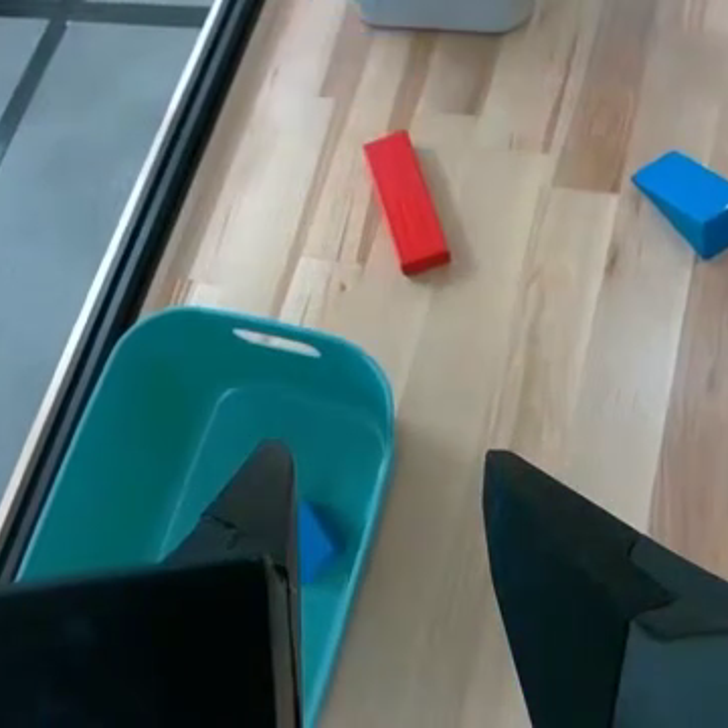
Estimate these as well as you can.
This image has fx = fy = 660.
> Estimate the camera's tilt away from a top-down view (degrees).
Roughly 24°
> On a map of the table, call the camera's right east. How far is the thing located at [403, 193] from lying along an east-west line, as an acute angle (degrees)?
Roughly 76°
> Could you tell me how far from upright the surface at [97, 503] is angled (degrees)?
Roughly 9°
